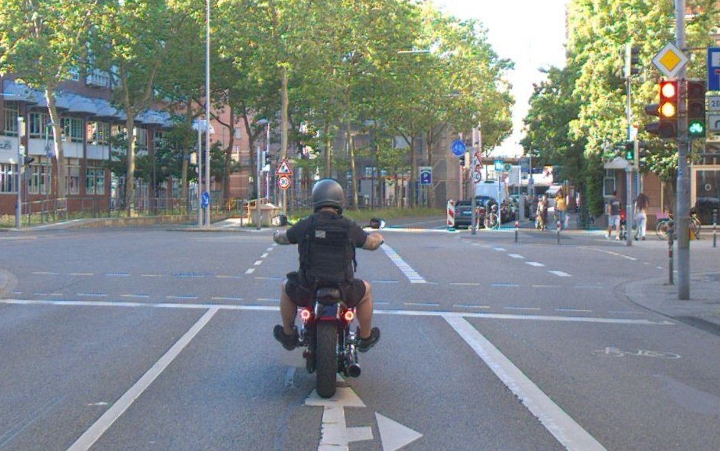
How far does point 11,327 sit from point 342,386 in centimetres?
591

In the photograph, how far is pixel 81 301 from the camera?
1744 centimetres

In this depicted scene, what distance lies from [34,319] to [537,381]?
7.28m

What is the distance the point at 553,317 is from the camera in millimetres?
15716

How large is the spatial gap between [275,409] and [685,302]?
10213 millimetres

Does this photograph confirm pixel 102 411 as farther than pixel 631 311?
No

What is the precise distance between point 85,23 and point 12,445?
187 feet

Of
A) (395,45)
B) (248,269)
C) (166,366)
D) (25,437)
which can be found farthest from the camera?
(395,45)

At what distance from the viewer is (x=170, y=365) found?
1114cm

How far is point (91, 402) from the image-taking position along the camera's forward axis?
9.27 m

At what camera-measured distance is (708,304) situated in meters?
17.5

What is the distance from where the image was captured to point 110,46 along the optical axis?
223 feet

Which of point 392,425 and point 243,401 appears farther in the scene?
point 243,401

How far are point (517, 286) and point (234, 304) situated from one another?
5.26 metres

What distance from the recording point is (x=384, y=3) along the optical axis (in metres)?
67.3

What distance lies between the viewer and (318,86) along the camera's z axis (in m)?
71.6

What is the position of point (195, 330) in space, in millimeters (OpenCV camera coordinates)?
(-1821, 1106, 13942)

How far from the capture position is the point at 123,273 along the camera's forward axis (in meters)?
22.9

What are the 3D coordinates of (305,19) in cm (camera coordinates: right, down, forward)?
(-247, -887, 5668)

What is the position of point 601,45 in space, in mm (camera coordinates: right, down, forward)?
(9468, -6713, 49306)

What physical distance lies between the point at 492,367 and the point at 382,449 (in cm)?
372

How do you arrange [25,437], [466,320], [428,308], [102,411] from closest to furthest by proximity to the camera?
[25,437] → [102,411] → [466,320] → [428,308]

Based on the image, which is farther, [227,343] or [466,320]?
[466,320]
